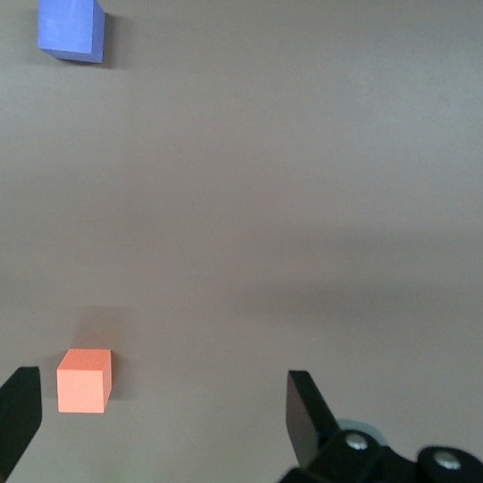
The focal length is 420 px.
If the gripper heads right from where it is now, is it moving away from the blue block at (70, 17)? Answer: Yes
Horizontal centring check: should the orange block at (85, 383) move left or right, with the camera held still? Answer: right
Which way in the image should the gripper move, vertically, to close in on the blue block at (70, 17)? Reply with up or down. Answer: up
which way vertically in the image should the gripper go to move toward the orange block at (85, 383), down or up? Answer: down
